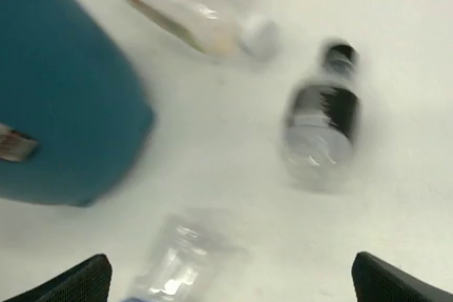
- Nudging the dark-capped bottle at <322, 125> so it sits nearer the image's vertical centre line means moving it which way, right or left?
= left
- Is the pixel column number of the dark-capped bottle at <322, 125> higher than that of the image's centre column?
= yes
